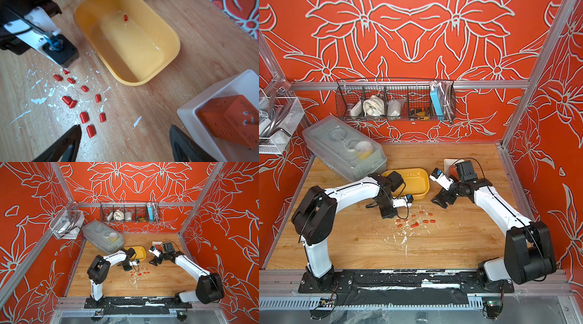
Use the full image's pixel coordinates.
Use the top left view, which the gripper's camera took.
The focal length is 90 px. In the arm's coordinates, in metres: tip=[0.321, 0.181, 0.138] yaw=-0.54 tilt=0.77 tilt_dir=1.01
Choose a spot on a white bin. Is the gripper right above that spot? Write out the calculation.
White bin: at (186, 112)
Where the gripper would land: (126, 119)
Gap right in the picture: about 0.114 m
Gap up in the picture: about 0.017 m
Picture right, in the arm's axes = (cos(yaw), sin(yaw)) = (cos(-0.54), sin(-0.54)) = (0.858, -0.514)
Picture up, in the arm's axes = (-sin(yaw), cos(yaw)) = (0.514, 0.858)
Move = gap right * picture right + gap up * picture up = 0.114 * (0.858, -0.514) + 0.017 * (0.514, 0.858) = (0.107, -0.044) m
Goal = tip + move = (0.321, 0.181) + (0.107, -0.044) = (0.428, 0.137) m
Distance to move = sqrt(0.107^2 + (-0.044)^2) = 0.116 m
Lined up (within 0.02 m)? 0.116 >= 0.02, so no
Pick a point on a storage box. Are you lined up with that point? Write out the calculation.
Storage box: at (140, 56)
Where the gripper would land: (126, 119)
Gap right in the picture: about 0.038 m
Gap up in the picture: about 0.156 m
Picture right, in the arm's axes = (cos(yaw), sin(yaw)) = (cos(-0.54), sin(-0.54)) = (0.858, -0.514)
Picture up, in the arm's axes = (-sin(yaw), cos(yaw)) = (0.514, 0.858)
Move = gap right * picture right + gap up * picture up = 0.038 * (0.858, -0.514) + 0.156 * (0.514, 0.858) = (0.113, 0.114) m
Goal = tip + move = (0.321, 0.181) + (0.113, 0.114) = (0.434, 0.295) m
Distance to move = sqrt(0.113^2 + 0.114^2) = 0.161 m
Lined up (within 0.02 m)? 0.161 >= 0.02, so no
